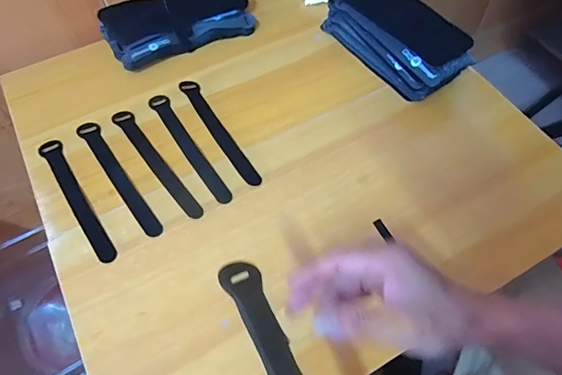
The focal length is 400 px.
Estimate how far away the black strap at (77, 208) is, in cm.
47.2
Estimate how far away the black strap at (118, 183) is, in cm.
48.5
